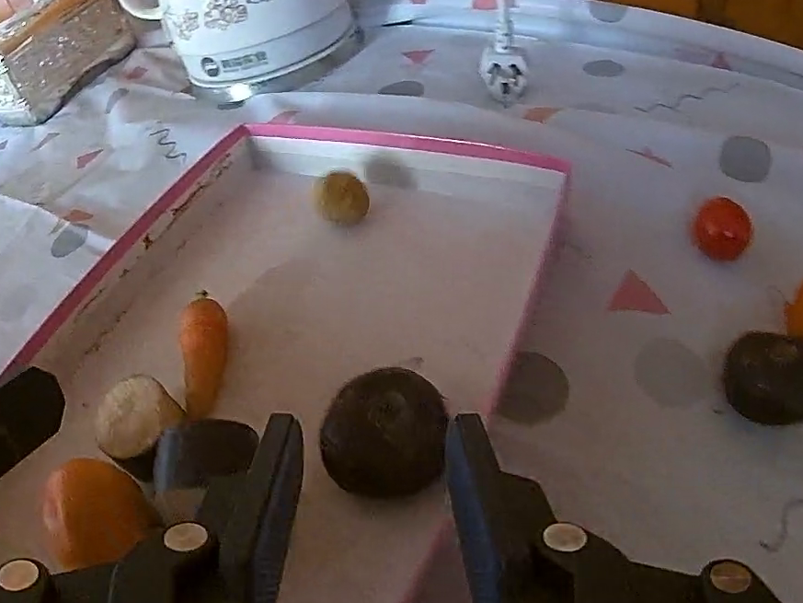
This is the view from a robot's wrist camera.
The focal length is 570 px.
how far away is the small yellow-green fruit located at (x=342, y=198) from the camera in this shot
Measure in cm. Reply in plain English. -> The distance from the camera to the small yellow-green fruit located at (x=342, y=198) is 26.6 cm.
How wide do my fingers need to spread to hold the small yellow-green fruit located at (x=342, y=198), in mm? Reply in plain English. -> The small yellow-green fruit located at (x=342, y=198) is approximately 27 mm in width.
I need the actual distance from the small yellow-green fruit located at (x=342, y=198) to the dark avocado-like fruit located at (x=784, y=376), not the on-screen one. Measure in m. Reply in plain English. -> distance from the small yellow-green fruit located at (x=342, y=198) to the dark avocado-like fruit located at (x=784, y=376) is roughly 0.203 m
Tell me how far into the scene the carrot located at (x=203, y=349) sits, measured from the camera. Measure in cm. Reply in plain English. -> The depth of the carrot located at (x=203, y=349) is 21.5 cm.
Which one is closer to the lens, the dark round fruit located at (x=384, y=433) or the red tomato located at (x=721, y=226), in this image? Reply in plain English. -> When the dark round fruit located at (x=384, y=433) and the red tomato located at (x=721, y=226) are compared by distance to the camera, the closer is the dark round fruit.
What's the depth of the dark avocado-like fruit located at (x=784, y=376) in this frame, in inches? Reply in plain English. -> In this image, the depth of the dark avocado-like fruit located at (x=784, y=376) is roughly 6.0 in.
